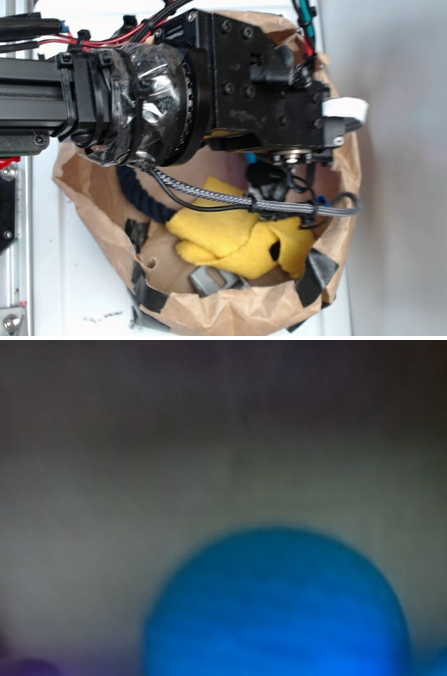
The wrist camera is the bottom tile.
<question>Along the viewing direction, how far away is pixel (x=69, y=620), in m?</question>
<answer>0.096 m.</answer>
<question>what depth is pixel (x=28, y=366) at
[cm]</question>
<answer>8.4 cm.</answer>
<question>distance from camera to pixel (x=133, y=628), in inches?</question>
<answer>3.8 in.</answer>
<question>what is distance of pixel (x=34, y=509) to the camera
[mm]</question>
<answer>95 mm.</answer>
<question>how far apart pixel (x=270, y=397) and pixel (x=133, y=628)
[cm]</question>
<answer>4.8 cm.</answer>
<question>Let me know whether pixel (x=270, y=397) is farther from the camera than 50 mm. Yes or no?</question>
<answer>Yes.</answer>
